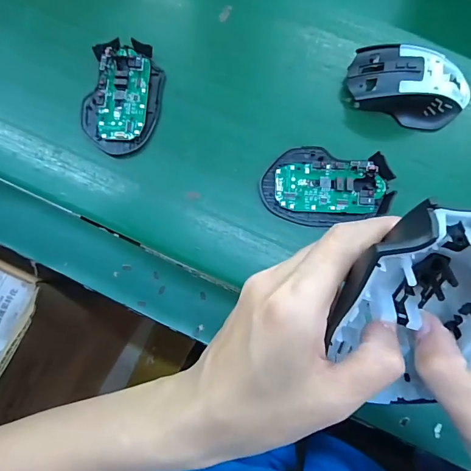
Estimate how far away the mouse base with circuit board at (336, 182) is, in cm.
33.4
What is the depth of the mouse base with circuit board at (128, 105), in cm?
35.7
